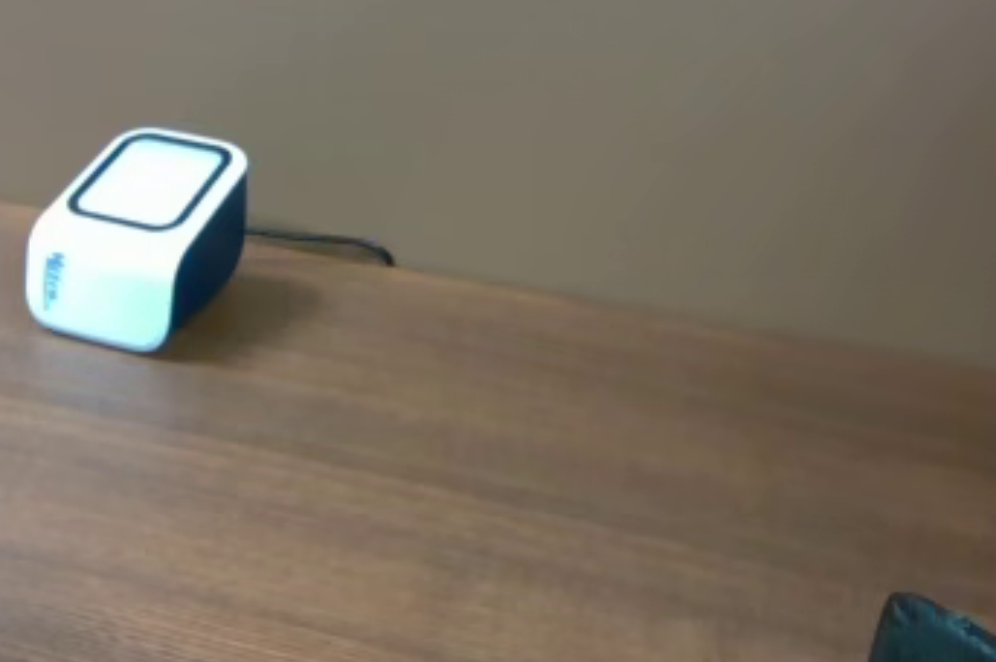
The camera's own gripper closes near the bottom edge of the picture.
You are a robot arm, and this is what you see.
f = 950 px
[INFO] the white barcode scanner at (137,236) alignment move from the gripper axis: Left: 0.149 m / down: 0.109 m
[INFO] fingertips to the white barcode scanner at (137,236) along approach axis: 0.390 m
